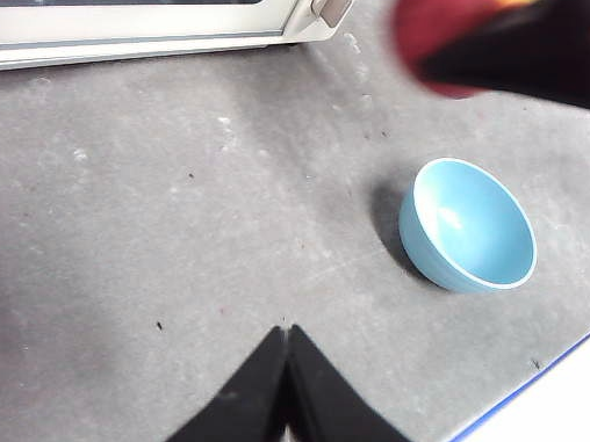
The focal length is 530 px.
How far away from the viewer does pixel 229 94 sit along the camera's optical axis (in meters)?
0.473

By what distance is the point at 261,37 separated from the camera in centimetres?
48.1

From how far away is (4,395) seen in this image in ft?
0.938

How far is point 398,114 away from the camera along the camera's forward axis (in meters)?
0.566

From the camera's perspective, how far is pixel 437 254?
40.7 centimetres

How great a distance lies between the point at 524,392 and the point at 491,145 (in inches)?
11.20

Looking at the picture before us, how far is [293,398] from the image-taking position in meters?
0.104

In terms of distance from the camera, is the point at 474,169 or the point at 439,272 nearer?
the point at 439,272

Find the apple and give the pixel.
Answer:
[453, 9]

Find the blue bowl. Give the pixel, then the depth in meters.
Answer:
[470, 224], 0.494 meters

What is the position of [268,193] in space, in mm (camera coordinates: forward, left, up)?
(435, 22, 23)

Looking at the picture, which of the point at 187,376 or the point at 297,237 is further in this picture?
the point at 297,237

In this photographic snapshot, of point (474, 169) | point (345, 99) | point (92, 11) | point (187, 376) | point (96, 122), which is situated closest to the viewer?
point (187, 376)

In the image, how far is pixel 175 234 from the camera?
1.243 feet

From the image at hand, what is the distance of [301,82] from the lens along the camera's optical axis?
0.524 meters

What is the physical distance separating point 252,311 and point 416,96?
0.345m

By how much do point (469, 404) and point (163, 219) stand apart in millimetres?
273

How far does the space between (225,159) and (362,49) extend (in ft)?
0.845

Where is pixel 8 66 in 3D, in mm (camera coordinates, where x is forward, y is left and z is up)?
(368, 201, 109)
